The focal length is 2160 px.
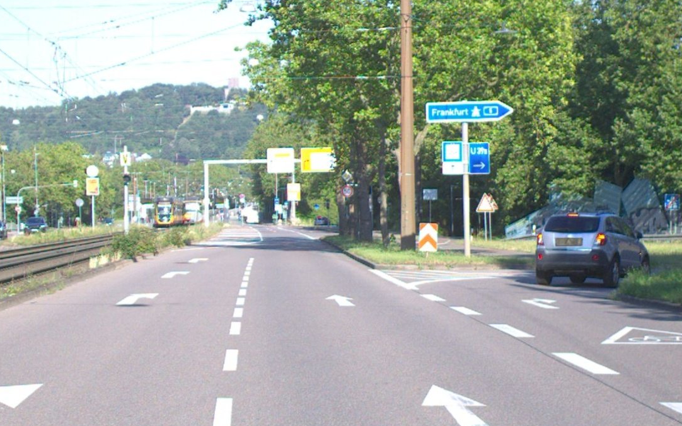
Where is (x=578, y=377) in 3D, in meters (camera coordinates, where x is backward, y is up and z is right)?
(-19.93, -1.51, 2.19)

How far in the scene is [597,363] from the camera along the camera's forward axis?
21.9m

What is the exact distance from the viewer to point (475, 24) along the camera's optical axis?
75.3m

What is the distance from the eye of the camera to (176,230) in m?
76.1

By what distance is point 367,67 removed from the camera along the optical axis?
7829 centimetres

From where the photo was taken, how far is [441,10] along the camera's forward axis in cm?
7675

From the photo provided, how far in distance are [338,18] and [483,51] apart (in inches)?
253

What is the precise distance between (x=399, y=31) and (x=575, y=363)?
53.9 meters

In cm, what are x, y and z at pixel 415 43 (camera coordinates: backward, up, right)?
(-7516, 584, 257)

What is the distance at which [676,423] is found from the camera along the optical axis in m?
15.9

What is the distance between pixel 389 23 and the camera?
75.9 m

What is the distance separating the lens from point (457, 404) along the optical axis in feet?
56.1

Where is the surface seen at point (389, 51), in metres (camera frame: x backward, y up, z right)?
(-78.61, 5.83, 1.76)

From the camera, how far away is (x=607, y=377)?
19939 mm
